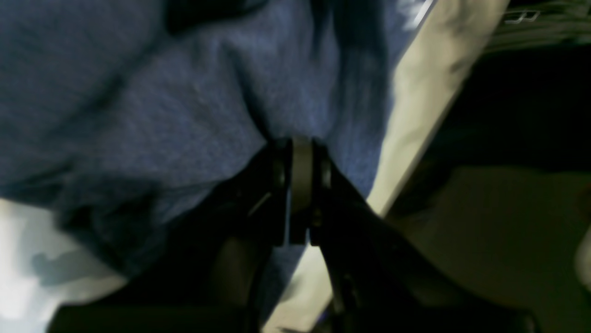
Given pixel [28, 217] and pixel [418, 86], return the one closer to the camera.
Pixel [28, 217] is closest.
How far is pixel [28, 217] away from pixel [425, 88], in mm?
Just about 269 millimetres.
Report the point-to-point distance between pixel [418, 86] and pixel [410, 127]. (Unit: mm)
Roughly 37 millimetres.
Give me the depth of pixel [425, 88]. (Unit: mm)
Somewhere near 231 millimetres.
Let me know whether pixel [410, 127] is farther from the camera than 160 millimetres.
Yes
